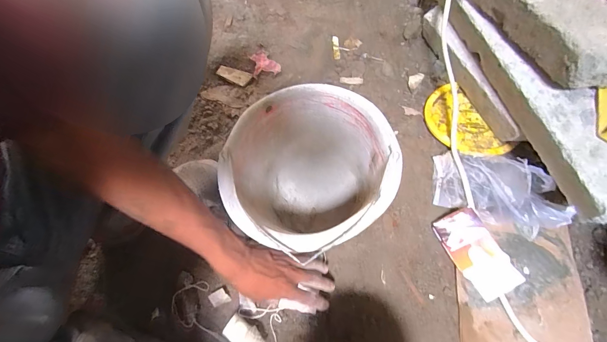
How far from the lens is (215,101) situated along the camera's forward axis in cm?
68.1

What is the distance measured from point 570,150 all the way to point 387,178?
0.271m

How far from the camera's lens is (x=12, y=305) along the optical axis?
27.7 centimetres

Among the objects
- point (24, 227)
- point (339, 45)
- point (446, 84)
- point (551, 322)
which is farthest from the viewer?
point (339, 45)

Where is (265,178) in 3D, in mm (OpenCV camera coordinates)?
(-66, 12, 525)

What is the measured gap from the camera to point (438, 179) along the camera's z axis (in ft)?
1.814

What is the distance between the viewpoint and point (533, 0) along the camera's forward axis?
40.4cm

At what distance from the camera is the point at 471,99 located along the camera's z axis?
633mm

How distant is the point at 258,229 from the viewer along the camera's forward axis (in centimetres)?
36.8

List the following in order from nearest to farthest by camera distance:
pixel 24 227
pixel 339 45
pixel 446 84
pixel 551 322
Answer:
pixel 24 227
pixel 551 322
pixel 446 84
pixel 339 45

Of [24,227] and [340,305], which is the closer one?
[24,227]

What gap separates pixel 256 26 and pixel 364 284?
0.690 meters

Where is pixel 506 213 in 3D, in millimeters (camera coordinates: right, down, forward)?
(334, 69, 483)

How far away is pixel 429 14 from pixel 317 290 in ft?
2.064

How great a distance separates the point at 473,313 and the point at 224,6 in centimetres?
93.4

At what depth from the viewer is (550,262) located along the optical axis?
18.75 inches

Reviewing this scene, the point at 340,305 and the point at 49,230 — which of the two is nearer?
the point at 49,230

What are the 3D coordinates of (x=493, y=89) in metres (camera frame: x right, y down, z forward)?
(0.360, -0.155, 0.552)

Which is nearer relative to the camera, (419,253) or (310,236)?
(310,236)

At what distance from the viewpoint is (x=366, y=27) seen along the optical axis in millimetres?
755

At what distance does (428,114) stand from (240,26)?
54.4cm

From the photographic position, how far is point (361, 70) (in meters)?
0.698

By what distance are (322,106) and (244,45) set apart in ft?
1.267
